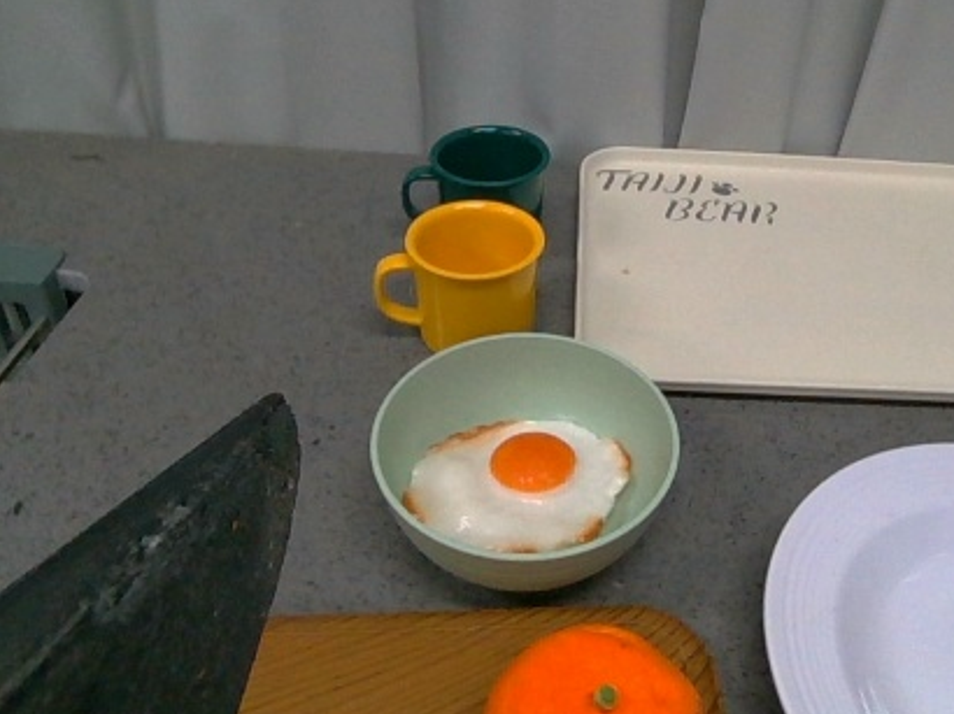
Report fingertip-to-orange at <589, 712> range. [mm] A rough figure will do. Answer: 223mm
